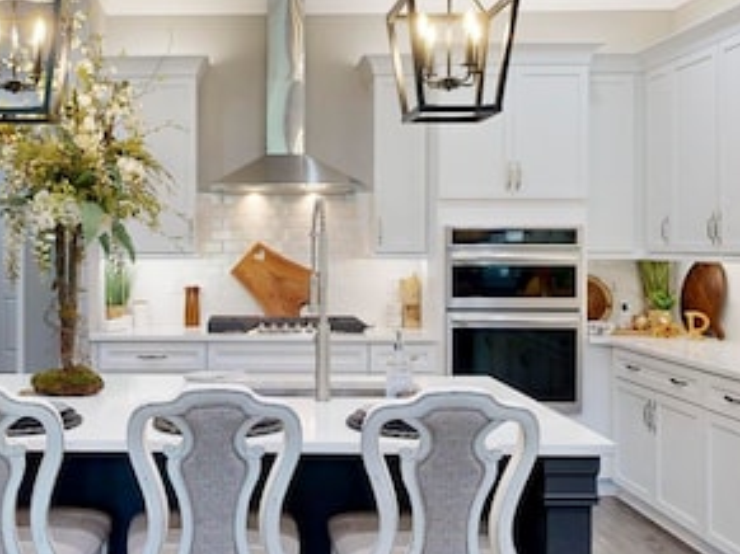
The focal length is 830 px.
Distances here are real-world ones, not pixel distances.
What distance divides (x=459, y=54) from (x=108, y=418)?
1482 mm

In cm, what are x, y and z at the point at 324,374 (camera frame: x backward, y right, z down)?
(-283, -16, 33)

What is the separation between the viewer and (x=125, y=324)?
500 cm

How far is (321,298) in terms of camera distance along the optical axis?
108 inches

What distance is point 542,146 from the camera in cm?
508

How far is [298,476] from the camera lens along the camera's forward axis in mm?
2617

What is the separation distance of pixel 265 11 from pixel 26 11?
3326 mm

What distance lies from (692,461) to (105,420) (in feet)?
9.87

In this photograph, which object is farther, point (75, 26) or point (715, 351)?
point (715, 351)

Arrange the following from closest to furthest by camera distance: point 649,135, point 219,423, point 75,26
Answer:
point 219,423
point 75,26
point 649,135

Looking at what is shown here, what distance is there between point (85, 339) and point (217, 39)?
210 cm

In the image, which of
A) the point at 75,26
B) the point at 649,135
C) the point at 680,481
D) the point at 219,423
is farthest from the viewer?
the point at 649,135

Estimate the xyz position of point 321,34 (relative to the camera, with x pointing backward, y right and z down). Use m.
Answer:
(-5.39, -0.33, -1.58)

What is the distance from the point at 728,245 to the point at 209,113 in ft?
9.92

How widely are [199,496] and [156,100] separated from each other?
3.34m

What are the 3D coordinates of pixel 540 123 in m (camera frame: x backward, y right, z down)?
(-5.08, 0.96, -0.90)

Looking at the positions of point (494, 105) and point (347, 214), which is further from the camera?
point (347, 214)

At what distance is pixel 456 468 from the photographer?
2141mm

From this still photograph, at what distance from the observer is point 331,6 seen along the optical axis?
5.36 meters

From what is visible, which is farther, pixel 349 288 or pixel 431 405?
pixel 349 288

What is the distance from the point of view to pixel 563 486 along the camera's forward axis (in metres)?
2.46

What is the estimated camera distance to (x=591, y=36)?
5595 millimetres

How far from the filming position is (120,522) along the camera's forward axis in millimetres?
2556
